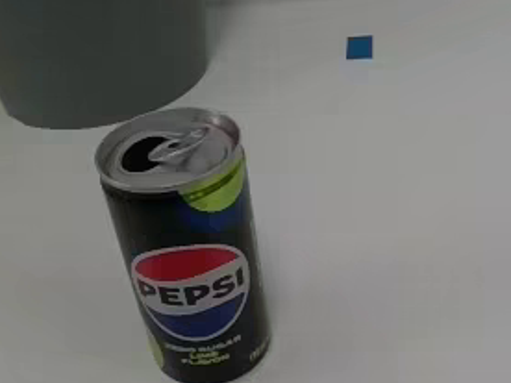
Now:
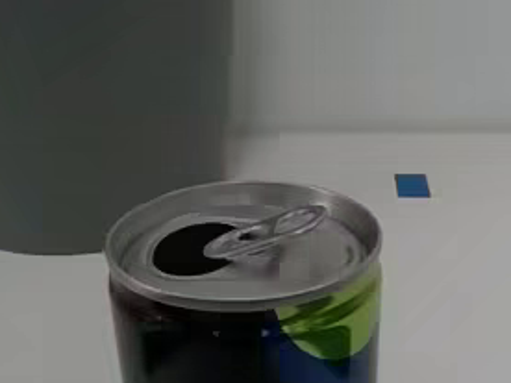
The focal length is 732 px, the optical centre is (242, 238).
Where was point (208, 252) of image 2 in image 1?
[150, 157]
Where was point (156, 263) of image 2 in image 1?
[123, 165]
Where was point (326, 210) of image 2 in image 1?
[215, 124]
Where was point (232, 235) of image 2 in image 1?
[164, 145]
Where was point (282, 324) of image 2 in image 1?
[187, 196]
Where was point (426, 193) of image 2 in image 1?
[370, 54]
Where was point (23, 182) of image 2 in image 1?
[46, 75]
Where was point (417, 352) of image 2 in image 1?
[333, 189]
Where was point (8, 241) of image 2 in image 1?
[40, 119]
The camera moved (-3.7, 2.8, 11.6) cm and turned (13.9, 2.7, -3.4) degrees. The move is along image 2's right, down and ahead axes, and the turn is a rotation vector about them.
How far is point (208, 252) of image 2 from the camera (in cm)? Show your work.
Match in image 1: (150, 157)
Lens distortion: small
With the camera's turn undone = (150, 157) rotated by (-13.9, -2.7, 3.4) degrees = (114, 329)
Disparity in x = 114 - 208 = -94 px
Pixels from centre = 114 - 242 = -128 px
Depth = (focal length * move right - pixels from centre * move ahead) / disparity = (732 * (-3.7) - (-128) * 11.6) / (-94) = (-2708.4 - (-1484.8)) / (-94) = -1223.6 / (-94) = 13.0 cm
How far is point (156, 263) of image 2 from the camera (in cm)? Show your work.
Match in image 1: (123, 165)
Lens distortion: small
With the camera's turn undone = (123, 165) rotated by (-13.9, -2.7, 3.4) degrees = (86, 336)
Disparity in y = 336 - 263 = 73 px
Pixels from centre = 336 - 238 = 98 px
Depth = (focal length * move down - pixels from centre * move ahead) / disparity = (732 * 2.8 - 98 * 11.6) / 73 = (2049.6 - 1136.8) / 73 = 912.8 / 73 = 12.5 cm
